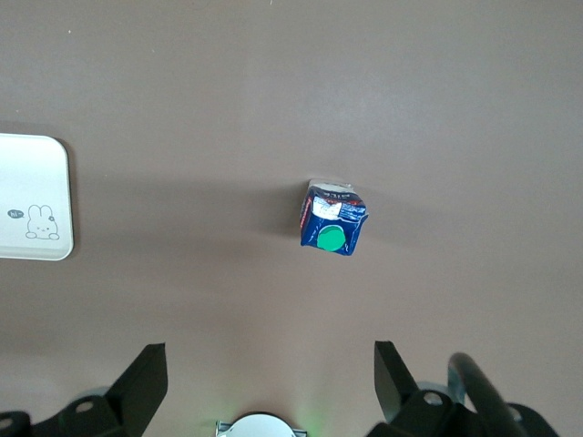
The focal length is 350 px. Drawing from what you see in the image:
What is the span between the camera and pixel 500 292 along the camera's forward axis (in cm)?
65.3

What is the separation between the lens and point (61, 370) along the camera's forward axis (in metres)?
0.692

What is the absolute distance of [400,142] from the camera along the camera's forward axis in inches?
23.49

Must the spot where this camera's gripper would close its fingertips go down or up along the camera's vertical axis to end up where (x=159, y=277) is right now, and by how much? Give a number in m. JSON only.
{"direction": "down", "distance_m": 0.046}

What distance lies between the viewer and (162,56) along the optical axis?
0.570 metres

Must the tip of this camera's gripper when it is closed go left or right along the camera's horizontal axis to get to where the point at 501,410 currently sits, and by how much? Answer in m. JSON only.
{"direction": "right", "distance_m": 0.068}

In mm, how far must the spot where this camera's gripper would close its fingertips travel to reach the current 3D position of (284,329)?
528

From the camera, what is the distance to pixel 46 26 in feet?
1.839

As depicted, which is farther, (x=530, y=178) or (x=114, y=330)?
(x=114, y=330)

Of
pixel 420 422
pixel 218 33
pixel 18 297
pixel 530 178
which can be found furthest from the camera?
pixel 18 297

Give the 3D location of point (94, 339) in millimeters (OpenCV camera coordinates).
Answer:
(-386, 231, 676)

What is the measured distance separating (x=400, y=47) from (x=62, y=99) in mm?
565

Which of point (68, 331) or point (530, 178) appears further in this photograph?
point (68, 331)

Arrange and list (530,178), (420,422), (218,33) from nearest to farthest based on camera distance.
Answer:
(420,422) < (218,33) < (530,178)

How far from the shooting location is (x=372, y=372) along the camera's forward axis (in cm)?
68.9

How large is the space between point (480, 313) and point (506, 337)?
7.6 cm

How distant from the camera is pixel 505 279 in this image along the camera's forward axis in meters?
0.648

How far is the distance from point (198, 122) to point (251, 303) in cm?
33.8

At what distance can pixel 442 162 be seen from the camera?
1.979ft

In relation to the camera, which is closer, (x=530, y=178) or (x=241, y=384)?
(x=530, y=178)

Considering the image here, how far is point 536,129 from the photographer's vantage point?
0.591 meters

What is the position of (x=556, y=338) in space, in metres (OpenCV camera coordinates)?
(0.505, 0.228, 0.672)

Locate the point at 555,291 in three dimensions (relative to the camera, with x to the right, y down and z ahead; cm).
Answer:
(48.9, 13.4, 65.2)

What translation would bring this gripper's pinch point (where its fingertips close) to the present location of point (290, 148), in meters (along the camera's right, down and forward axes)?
(0.005, -0.181, 0.436)

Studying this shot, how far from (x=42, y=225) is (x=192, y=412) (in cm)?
46.2

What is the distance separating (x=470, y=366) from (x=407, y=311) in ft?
1.795

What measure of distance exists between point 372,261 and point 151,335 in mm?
442
